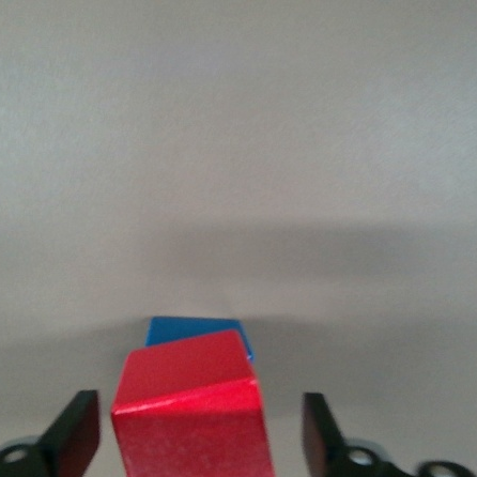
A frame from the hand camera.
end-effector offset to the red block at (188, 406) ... Left 0.00 metres, up 0.01 metres and back 0.02 metres.
